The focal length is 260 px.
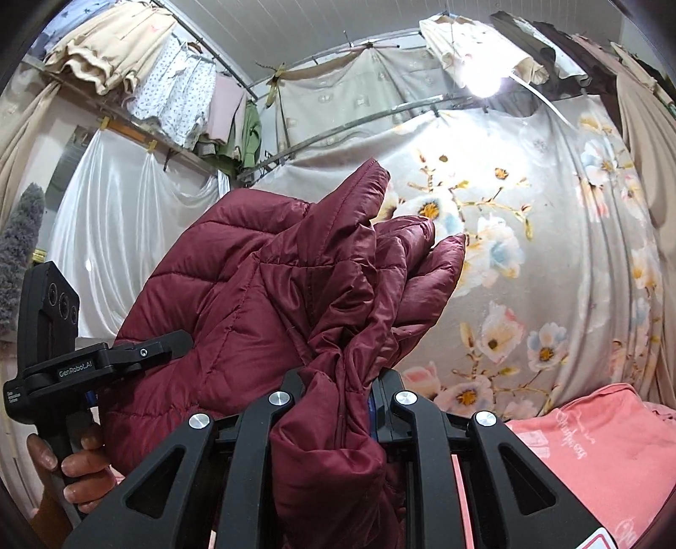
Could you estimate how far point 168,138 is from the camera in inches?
33.18

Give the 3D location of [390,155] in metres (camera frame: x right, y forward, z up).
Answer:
(0.180, 0.842, 0.459)

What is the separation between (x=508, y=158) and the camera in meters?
0.712

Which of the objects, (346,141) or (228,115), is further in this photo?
(228,115)

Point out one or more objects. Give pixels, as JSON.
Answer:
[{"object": "bedspread", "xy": [592, 456]}]

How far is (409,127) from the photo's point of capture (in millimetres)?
826

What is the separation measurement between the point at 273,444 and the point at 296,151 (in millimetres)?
1186

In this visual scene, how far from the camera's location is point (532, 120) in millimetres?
673

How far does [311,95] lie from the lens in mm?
1173

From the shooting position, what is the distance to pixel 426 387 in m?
0.768

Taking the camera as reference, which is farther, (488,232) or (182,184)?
(182,184)

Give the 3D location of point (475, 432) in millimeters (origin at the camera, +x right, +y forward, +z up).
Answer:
(42, 63, -46)

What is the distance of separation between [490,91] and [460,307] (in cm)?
82.5

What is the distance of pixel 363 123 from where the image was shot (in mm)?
933

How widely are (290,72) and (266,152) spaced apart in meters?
0.625

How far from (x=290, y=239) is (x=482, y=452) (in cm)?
13.8

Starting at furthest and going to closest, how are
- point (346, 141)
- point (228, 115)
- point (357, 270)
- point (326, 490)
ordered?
point (228, 115) > point (346, 141) > point (357, 270) > point (326, 490)

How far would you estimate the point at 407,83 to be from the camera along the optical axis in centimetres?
94.7
